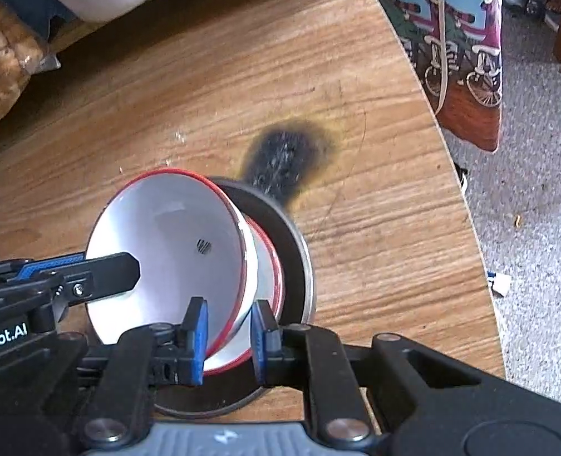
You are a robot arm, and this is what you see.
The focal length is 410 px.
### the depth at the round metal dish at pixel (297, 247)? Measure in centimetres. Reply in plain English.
19.1 cm, roughly.

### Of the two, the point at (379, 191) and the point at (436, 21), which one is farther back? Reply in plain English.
Farther: the point at (436, 21)

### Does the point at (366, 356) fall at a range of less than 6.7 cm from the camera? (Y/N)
N

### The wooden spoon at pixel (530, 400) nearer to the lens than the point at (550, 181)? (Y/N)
I don't see any wooden spoon in this image.

